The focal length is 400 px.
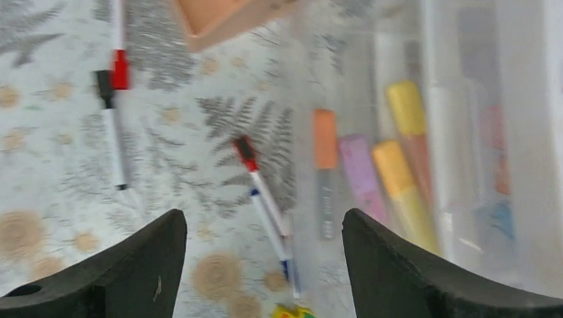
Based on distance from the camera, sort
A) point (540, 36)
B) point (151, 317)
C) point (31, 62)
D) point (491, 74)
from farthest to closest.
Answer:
point (31, 62) > point (491, 74) > point (540, 36) > point (151, 317)

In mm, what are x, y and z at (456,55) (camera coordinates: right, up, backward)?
(116, 68, -268)

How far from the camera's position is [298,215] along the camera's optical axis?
384 mm

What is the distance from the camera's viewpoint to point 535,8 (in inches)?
8.62

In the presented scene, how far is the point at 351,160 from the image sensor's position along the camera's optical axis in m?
0.304

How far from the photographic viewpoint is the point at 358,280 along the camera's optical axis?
123 millimetres

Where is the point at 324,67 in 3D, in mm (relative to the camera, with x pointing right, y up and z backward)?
(42, 91, -402)

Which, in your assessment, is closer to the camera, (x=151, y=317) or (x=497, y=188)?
(x=151, y=317)

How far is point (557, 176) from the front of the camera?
187mm

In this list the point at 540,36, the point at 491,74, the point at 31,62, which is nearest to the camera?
the point at 540,36

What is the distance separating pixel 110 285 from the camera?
78 millimetres

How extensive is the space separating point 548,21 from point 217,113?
25.6cm

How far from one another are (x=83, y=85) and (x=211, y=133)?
11.8 cm

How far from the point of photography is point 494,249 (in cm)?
25.3

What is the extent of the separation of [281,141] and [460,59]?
17.3 cm

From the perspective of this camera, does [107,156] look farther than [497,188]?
Yes

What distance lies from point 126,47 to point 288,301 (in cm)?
27.8

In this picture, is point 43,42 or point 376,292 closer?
point 376,292

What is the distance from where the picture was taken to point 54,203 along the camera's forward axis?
328mm

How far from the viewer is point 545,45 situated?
0.202 meters

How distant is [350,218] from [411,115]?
20.4 cm

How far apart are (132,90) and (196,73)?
6.0cm

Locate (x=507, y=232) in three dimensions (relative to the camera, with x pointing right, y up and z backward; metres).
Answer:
(0.138, -0.046, -0.247)
